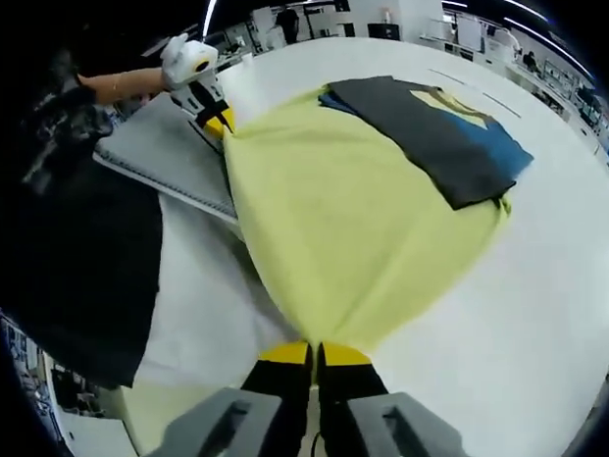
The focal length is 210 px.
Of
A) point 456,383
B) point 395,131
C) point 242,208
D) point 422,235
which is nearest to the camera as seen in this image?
point 456,383

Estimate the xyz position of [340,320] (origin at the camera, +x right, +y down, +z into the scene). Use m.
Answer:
(0.022, 0.055, 0.115)

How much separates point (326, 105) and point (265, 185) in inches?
7.86

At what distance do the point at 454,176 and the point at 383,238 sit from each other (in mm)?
114

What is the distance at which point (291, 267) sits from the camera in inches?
5.36

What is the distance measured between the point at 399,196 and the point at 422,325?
10.3cm

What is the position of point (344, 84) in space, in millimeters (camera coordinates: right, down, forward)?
(69, -262, 303)

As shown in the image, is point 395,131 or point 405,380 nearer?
point 405,380

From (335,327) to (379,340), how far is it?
0.029 meters

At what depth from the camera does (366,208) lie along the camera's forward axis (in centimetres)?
15.9

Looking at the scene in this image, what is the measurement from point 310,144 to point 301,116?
3.28 inches

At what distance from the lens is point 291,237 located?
0.150m

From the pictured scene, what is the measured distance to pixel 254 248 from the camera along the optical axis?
5.91 inches

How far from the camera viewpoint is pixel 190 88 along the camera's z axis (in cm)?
24.5

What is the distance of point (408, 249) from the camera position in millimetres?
132

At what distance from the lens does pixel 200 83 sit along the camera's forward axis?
0.250 metres

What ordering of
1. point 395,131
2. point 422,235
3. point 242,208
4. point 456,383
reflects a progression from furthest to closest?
point 395,131, point 242,208, point 422,235, point 456,383

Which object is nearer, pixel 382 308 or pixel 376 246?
pixel 382 308

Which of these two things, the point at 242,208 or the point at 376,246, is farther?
the point at 242,208

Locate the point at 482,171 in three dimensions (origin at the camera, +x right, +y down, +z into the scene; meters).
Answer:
(0.190, -0.068, 0.156)

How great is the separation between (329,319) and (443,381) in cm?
9.3

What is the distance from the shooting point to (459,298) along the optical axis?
0.112m

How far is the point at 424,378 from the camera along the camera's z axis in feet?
0.296
